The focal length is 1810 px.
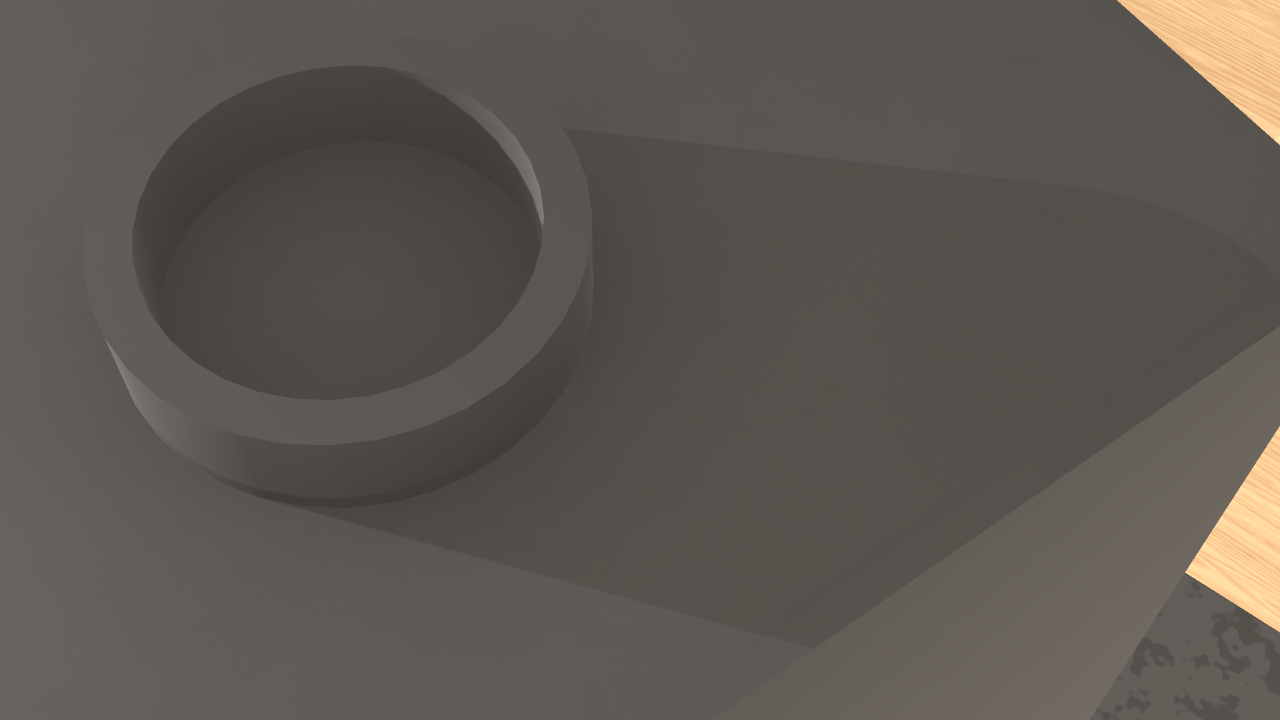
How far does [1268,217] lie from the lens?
36.8 centimetres

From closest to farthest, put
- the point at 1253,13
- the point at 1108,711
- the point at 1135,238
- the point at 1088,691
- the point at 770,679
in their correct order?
the point at 770,679, the point at 1135,238, the point at 1088,691, the point at 1108,711, the point at 1253,13

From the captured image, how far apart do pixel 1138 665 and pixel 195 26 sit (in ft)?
1.42

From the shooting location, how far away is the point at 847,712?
1.217 feet

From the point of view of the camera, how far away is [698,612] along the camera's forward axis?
0.32 metres

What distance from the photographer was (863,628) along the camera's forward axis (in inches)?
12.94

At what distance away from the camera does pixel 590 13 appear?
15.54 inches

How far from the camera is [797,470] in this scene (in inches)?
13.26

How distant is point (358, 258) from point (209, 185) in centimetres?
3.4

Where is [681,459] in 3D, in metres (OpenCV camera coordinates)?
(0.008, 0.019, 0.338)

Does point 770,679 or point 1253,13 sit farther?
point 1253,13

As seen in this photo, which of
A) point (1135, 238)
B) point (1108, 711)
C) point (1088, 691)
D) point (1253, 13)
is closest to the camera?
point (1135, 238)

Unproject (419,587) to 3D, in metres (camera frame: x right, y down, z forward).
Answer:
(-0.040, 0.041, 0.324)

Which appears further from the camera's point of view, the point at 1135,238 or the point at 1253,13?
the point at 1253,13

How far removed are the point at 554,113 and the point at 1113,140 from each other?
117mm

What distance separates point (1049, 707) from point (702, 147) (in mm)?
237

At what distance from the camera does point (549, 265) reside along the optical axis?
331 millimetres

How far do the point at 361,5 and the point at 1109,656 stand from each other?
0.29m

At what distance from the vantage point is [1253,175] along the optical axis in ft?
1.23

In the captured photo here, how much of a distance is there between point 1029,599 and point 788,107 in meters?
0.12

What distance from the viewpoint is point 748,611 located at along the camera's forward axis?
32.2cm

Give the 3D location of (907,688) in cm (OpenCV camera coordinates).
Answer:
(5.8, 7.1, 38.9)
